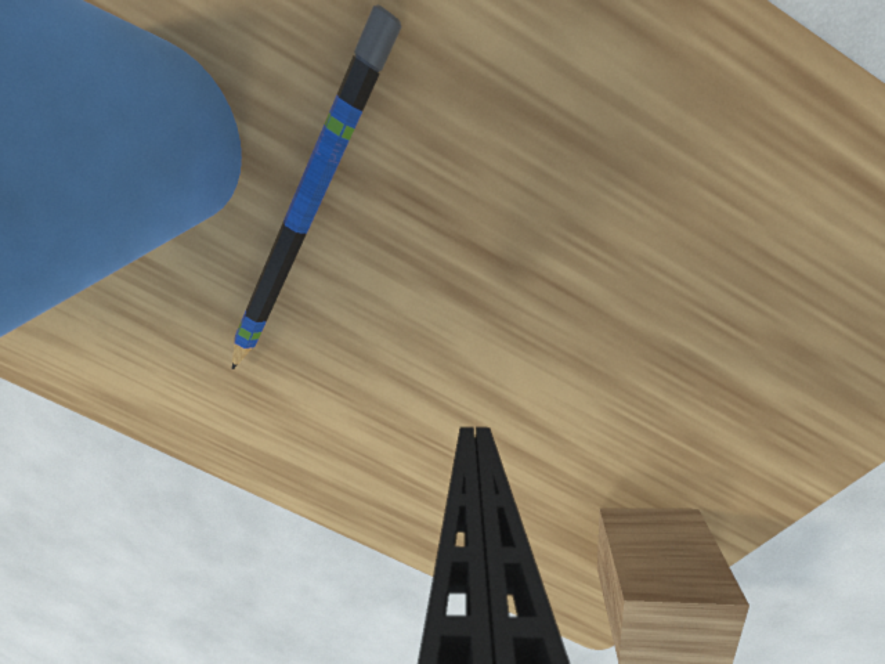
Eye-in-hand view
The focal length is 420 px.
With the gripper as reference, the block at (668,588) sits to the right.
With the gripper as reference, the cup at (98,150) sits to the left.
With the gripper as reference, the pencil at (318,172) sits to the left.
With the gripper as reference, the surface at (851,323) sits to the right.
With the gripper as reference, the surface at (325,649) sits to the left.
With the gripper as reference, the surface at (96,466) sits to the left.
